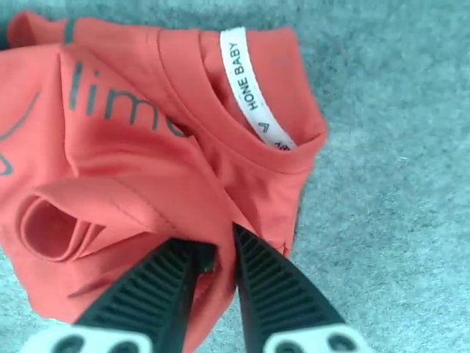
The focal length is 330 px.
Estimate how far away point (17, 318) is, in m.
0.235
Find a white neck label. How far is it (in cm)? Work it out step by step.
Location: (250, 86)
Edges: (225, 30), (277, 147)
Span in pixels = sqrt((277 - 225)^2 + (147 - 30)^2) = 128 px
Physical span: about 5.0 cm
Distance from the camera = focal length * physical span / span in pixels = 330 * 5.0 / 128 = 12.9 cm
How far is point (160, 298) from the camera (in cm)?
8.9
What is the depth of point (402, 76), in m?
0.153
